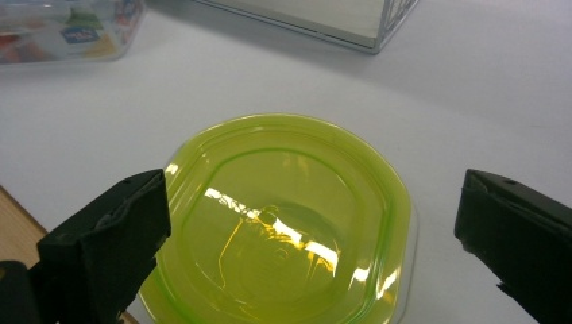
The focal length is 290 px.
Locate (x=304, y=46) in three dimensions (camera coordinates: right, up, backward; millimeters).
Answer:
(18, 113, -288)

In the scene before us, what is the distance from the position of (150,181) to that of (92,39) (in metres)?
0.27

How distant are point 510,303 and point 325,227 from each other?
4.00 inches

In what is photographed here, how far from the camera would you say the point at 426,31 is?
29.0 cm

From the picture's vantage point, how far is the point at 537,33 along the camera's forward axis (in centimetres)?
27.8

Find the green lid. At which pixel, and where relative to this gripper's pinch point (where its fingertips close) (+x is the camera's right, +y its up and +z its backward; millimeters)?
(283, 223), offset (-10, -30, -61)

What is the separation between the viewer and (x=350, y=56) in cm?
27.5

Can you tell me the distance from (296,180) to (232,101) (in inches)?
4.01

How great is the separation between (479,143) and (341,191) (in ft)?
0.36

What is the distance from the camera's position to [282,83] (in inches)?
10.18

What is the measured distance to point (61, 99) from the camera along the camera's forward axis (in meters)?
0.26

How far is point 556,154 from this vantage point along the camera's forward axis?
0.656 ft

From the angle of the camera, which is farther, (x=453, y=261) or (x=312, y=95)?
(x=312, y=95)

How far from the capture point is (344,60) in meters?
0.27

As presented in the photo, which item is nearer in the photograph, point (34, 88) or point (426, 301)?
point (426, 301)

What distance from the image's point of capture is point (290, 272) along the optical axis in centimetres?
15.8

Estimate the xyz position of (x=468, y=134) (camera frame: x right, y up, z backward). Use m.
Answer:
(0.134, 0.020, -0.214)

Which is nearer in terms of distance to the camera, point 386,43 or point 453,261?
point 453,261
